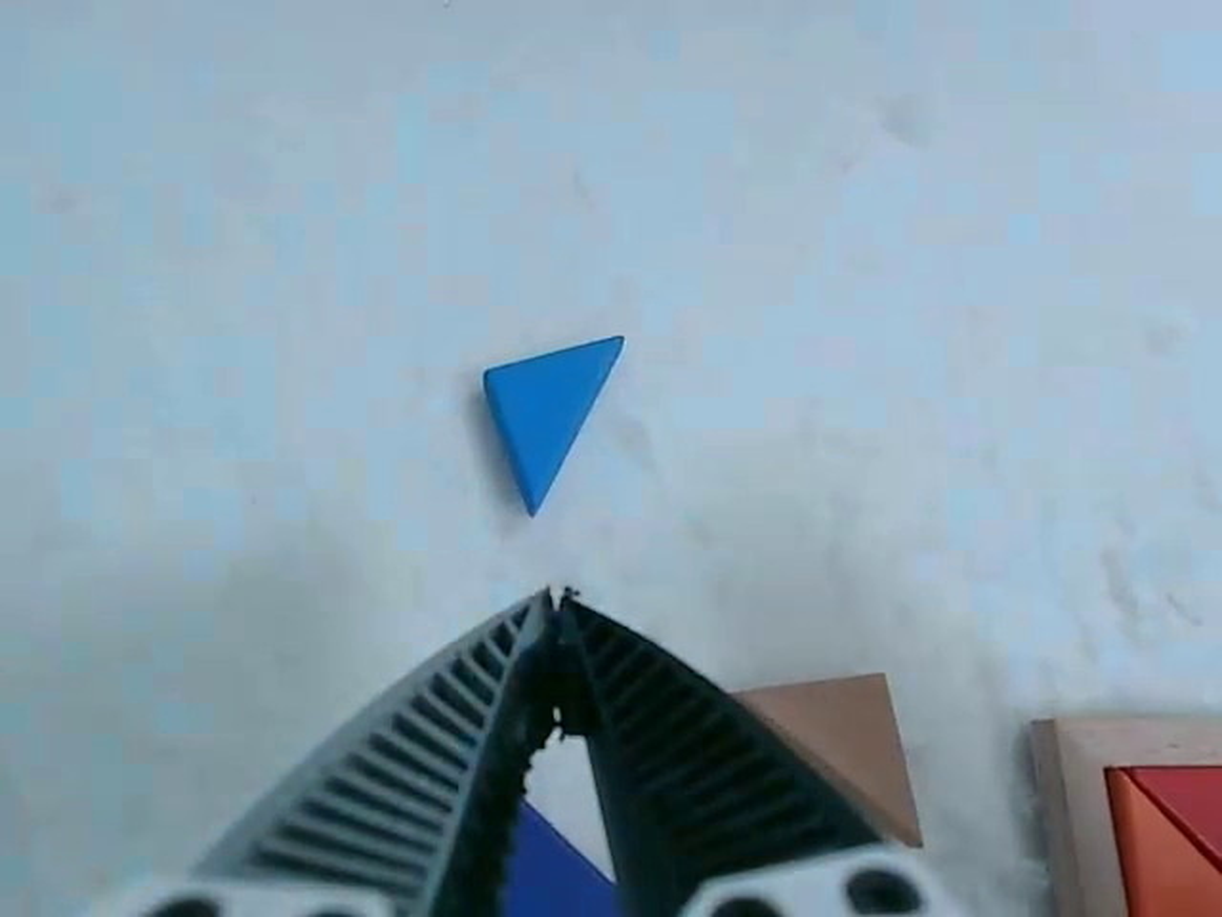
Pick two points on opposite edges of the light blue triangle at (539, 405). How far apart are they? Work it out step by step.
Actual size ≈ 2.4 cm
Edge pixels: (484, 377), (582, 428)
Apparent size = √((582 - 484)² + (428 - 377)²) = 110 px
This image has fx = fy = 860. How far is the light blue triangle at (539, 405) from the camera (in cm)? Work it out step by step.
Distance = focal length × actual size / apparent size = 860 × 2.4 / 110 = 18.8 cm
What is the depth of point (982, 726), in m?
0.184
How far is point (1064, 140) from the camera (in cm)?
24.4
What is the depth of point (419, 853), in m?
0.081
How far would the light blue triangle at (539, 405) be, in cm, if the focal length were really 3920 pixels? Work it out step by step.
Distance = focal length × actual size / apparent size = 3920 × 2.4 / 110 = 85.5 cm
